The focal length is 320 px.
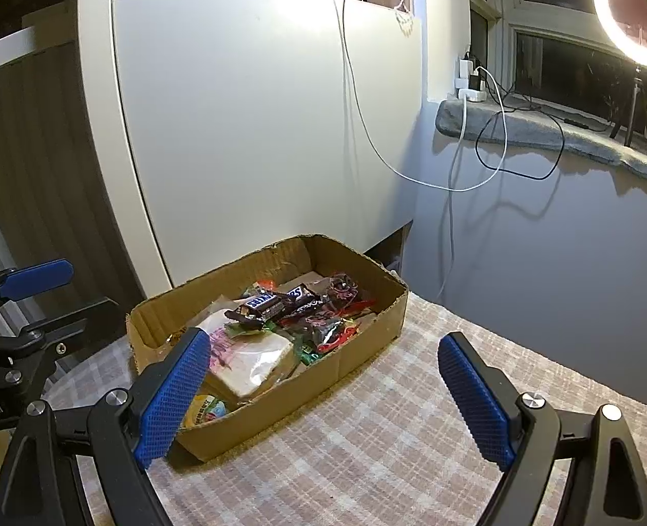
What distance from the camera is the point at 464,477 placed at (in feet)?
0.652

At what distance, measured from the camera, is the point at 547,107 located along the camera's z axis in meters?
0.956

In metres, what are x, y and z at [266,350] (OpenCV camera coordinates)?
(-0.052, 0.081, 0.283)

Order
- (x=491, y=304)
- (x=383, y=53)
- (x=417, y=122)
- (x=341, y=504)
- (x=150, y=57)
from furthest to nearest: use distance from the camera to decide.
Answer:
1. (x=491, y=304)
2. (x=417, y=122)
3. (x=383, y=53)
4. (x=150, y=57)
5. (x=341, y=504)

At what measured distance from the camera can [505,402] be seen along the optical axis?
7.0 centimetres

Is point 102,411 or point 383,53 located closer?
point 102,411

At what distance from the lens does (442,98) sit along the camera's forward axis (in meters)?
0.689

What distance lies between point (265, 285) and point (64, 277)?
9.53 inches

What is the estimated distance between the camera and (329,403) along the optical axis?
10.83 inches

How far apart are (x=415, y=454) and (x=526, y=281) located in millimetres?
597

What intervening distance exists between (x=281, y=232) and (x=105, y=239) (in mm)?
287

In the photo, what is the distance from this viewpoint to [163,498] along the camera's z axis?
18.5 cm

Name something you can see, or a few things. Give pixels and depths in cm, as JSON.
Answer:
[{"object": "wrapped sandwich", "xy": [248, 359], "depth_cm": 27.2}, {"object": "checked tablecloth", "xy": [396, 462], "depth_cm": 22.2}, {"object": "yellow round pack", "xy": [206, 408], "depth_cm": 24.2}, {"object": "shallow cardboard box", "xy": [370, 334], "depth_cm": 28.3}, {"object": "white cabinet panel", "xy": [268, 128], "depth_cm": 40.4}]

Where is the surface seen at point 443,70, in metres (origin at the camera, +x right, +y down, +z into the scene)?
(0.304, -0.480, 0.646)

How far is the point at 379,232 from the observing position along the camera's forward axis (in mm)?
724

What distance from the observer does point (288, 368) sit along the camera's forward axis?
0.286m

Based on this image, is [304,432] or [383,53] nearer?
[304,432]

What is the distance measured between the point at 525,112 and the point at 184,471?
0.846m
